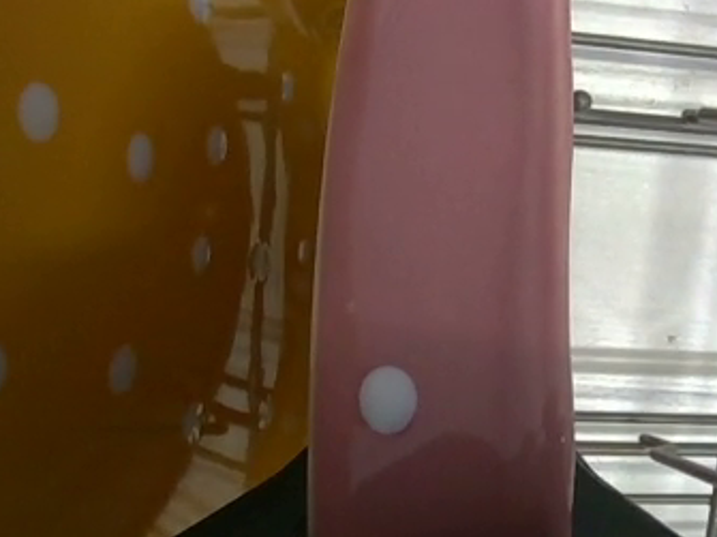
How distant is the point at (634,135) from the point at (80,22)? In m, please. Roughly 0.195 metres.
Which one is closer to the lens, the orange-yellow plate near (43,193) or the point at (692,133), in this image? The orange-yellow plate near (43,193).
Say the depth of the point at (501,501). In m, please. Roughly 0.073 metres.
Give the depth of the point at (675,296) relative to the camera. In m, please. Roughly 0.281 metres.
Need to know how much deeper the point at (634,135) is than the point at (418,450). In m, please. Roughly 0.196 metres.
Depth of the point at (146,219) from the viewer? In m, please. Roughly 0.147 metres.
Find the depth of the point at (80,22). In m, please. Roughly 0.125 metres.
